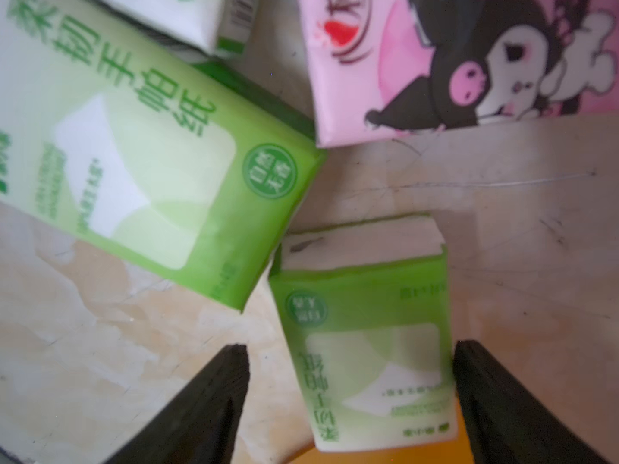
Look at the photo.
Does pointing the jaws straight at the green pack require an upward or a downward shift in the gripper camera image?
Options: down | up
up
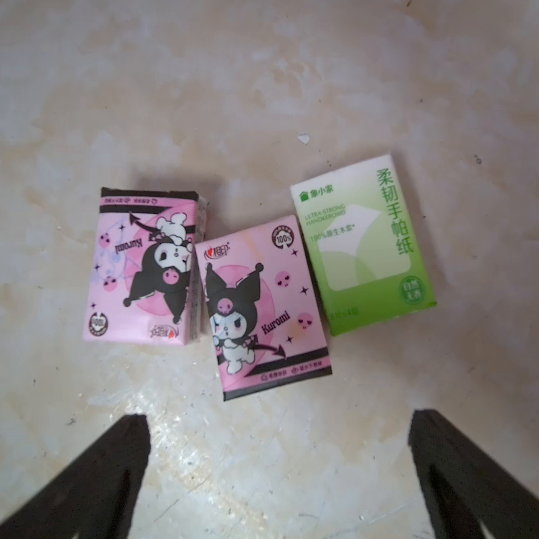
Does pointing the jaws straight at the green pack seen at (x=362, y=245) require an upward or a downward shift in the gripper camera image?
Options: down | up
up
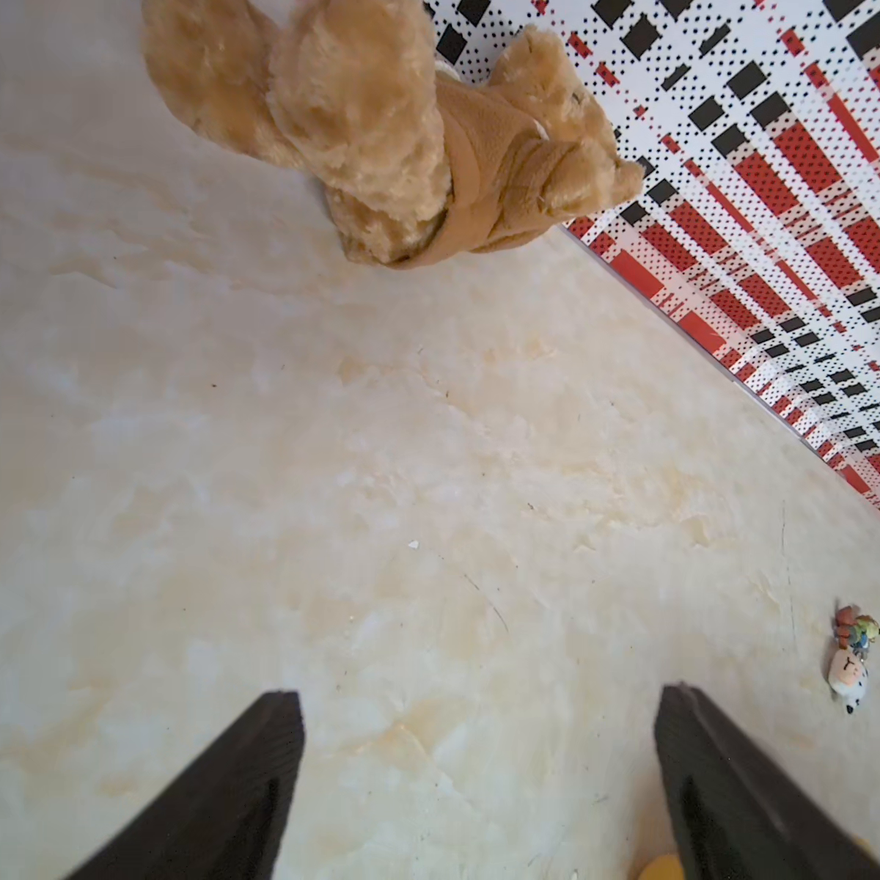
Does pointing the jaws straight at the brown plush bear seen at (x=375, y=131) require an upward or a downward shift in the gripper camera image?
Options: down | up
up
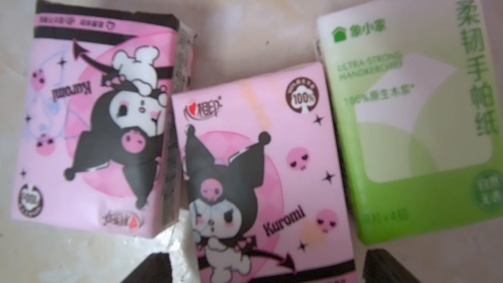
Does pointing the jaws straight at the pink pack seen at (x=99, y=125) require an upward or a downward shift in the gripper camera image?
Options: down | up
up
